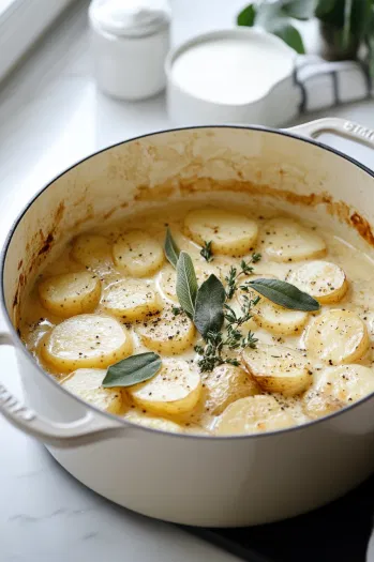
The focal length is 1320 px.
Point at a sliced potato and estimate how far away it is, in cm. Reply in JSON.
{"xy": [86, 343], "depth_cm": 88.6}
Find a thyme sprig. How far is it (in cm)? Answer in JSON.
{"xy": [227, 338], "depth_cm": 89.3}
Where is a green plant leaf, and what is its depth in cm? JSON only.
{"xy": [285, 294], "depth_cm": 91.6}
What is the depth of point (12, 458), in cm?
86.7
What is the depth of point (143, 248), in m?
0.97
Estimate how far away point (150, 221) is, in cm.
101.5
